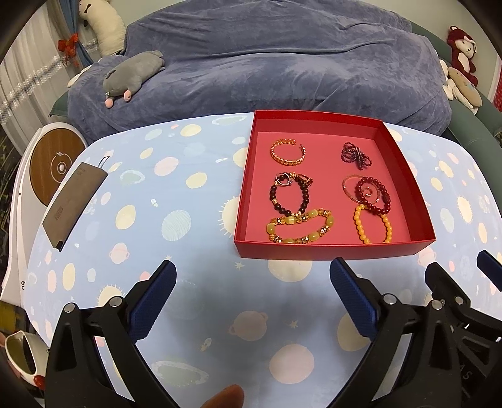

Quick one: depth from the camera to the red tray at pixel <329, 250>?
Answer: I'd estimate 17.5 cm.
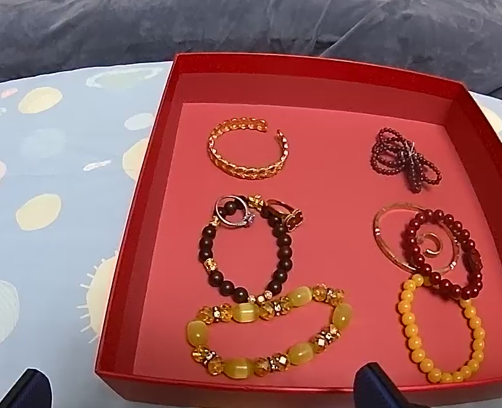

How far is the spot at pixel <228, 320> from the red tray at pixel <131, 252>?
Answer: approx 6.0 cm
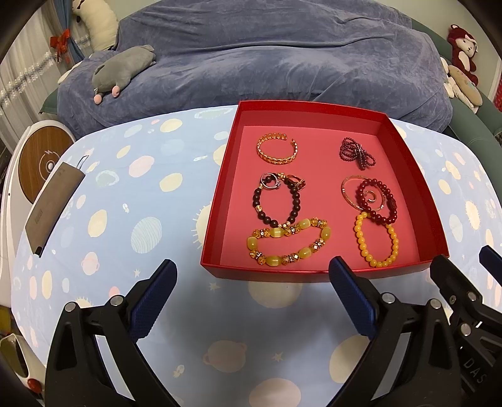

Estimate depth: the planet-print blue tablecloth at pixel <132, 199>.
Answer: Looks like 23.6 cm.
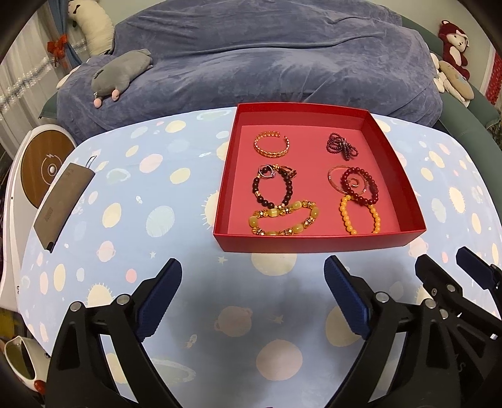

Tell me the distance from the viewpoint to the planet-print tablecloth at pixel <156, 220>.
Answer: Roughly 24.5 cm from the viewpoint.
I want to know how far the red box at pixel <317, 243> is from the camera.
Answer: About 18.0 cm from the camera.
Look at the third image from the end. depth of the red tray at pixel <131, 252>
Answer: Maybe 16.9 cm.
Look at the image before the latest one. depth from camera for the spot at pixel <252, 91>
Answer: 65.1 cm, roughly.
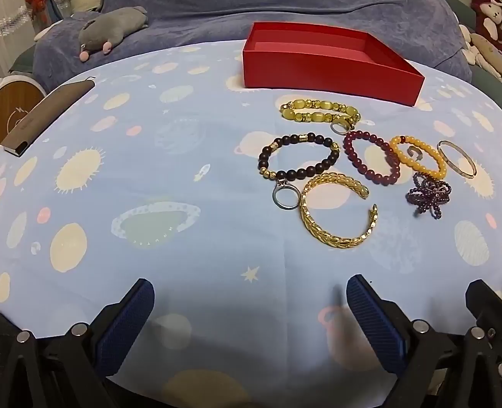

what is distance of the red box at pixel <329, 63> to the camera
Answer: The red box at pixel <329, 63> sits about 23.2 cm away.
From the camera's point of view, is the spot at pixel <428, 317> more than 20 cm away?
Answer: no
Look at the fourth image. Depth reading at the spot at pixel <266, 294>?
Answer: Roughly 18.7 cm from the viewpoint.
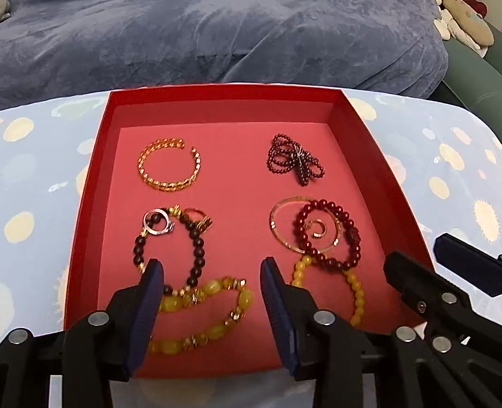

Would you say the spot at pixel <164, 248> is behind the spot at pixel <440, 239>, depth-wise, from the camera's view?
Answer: yes
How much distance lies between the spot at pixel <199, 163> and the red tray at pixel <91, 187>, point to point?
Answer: Close to 9.8 cm.
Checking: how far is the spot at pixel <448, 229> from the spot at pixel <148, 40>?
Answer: Around 72.4 cm.
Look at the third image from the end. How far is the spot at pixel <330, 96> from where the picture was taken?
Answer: Maybe 68.6 cm.
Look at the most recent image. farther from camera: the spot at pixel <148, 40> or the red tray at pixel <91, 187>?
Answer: Looks like the spot at pixel <148, 40>.
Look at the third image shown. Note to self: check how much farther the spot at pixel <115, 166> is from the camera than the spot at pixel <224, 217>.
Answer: I'd say 8.6 cm.
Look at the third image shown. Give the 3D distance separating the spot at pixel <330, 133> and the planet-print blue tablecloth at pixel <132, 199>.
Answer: Approximately 31.6 cm.
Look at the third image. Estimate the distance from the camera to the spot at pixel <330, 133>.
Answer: It's about 27.7 cm away.
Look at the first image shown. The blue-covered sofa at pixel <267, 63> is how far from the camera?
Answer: I'd say 70.4 cm.
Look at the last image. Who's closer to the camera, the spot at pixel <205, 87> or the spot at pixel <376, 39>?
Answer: It looks like the spot at pixel <205, 87> is nearer.
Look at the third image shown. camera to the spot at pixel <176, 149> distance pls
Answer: 28.4 cm from the camera.
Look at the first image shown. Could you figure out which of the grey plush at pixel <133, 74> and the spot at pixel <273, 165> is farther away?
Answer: It's the grey plush at pixel <133, 74>.
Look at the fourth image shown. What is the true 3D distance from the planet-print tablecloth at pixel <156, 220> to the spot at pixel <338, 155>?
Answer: Around 29.2 cm, point to point.
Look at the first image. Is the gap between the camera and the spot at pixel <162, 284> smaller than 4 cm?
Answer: no
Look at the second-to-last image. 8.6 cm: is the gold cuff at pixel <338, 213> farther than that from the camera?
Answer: yes
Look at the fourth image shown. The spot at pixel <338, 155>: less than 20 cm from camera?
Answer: no
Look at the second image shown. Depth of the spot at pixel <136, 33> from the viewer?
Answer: It's roughly 68.4 cm from the lens.
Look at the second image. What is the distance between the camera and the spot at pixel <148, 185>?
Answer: Estimated at 20.2 cm.
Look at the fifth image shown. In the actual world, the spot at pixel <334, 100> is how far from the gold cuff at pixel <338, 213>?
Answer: Close to 16.4 cm.
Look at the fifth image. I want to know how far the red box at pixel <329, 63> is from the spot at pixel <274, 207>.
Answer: It comes to 19.7 cm.
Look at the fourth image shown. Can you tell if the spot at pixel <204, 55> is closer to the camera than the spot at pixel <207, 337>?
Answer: no
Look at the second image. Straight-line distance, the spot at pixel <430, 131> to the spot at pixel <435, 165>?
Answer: The distance is about 4.5 cm.
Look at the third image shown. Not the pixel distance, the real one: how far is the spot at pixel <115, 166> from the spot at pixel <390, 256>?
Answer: Estimated: 43.2 cm.
